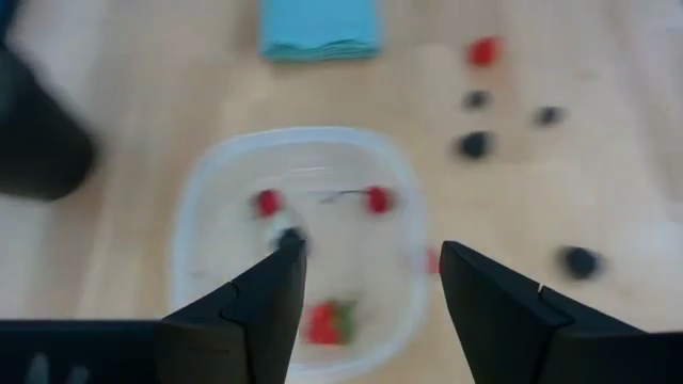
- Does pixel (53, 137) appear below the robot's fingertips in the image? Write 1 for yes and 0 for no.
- 0.
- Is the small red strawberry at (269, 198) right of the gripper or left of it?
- Should be left.
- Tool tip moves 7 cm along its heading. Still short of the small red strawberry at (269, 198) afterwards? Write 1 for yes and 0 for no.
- 1
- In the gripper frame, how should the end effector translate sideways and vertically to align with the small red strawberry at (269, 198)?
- Move 6.8 cm to the left and 3.7 cm down.
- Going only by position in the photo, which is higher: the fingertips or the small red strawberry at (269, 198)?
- The small red strawberry at (269, 198) is higher in the photo.
